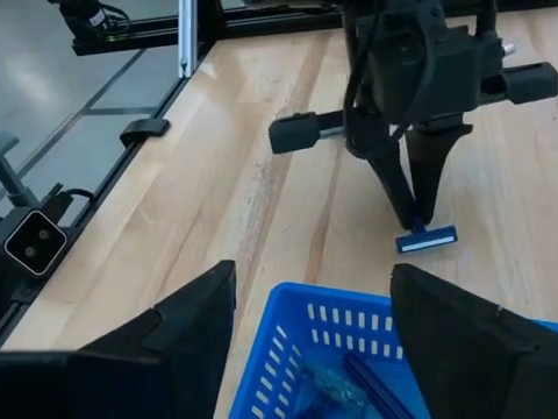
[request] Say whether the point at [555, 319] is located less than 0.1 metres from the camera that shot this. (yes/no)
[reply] no
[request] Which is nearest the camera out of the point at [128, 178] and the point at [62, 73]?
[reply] the point at [128, 178]
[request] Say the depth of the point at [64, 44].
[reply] about 3.173 metres
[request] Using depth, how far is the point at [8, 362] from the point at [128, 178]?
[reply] about 0.387 metres
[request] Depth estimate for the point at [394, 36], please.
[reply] about 0.196 metres
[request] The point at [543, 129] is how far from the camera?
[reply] about 0.326 metres
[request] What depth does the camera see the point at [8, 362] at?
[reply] about 0.034 metres
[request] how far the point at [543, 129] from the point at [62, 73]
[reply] about 3.192 metres
